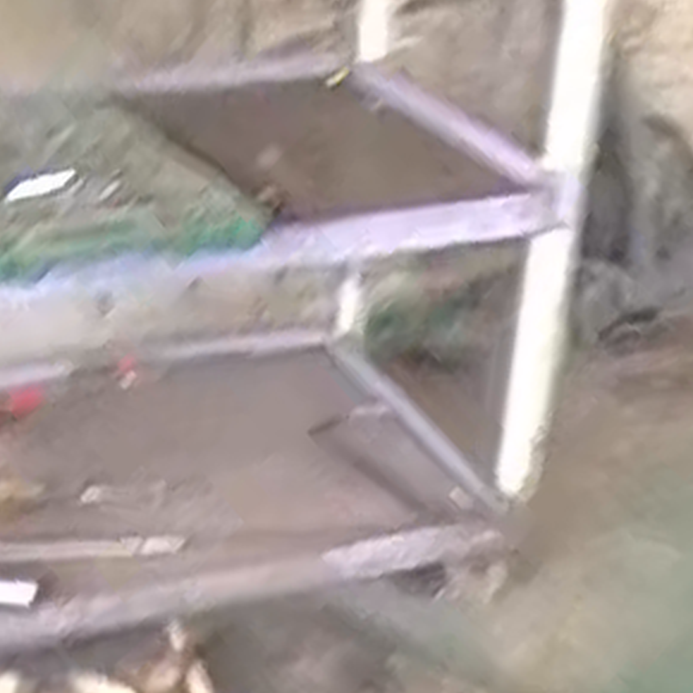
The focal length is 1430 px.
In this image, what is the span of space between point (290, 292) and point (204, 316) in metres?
0.11

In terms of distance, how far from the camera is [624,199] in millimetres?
1706

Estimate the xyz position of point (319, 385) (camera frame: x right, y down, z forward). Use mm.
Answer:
(-31, 42, 1549)

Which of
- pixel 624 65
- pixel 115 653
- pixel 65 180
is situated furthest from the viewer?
pixel 624 65

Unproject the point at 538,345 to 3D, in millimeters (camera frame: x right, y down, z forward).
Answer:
(168, -1, 1290)

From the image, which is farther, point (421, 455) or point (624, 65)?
point (624, 65)

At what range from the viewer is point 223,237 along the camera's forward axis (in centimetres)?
109.0

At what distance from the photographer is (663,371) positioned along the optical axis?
1.85 meters

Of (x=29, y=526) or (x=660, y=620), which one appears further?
(x=660, y=620)

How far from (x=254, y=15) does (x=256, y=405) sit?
0.45 m

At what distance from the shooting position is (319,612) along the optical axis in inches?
52.64

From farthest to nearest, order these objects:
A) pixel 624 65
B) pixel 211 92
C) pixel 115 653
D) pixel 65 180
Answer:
pixel 624 65
pixel 211 92
pixel 115 653
pixel 65 180

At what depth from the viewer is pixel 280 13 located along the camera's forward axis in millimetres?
1640

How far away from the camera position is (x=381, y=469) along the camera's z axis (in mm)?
1472

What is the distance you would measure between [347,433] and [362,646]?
0.807 feet

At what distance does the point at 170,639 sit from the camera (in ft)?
4.17

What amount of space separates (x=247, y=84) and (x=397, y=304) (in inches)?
22.92

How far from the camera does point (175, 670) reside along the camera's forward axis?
49.23 inches

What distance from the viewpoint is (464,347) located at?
2.04 metres

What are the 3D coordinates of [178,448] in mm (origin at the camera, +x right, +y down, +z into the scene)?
(-172, 104, 1452)

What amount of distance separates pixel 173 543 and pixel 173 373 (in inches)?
11.48

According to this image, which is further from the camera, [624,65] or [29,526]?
[624,65]

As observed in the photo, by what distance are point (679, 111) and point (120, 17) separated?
0.95 metres
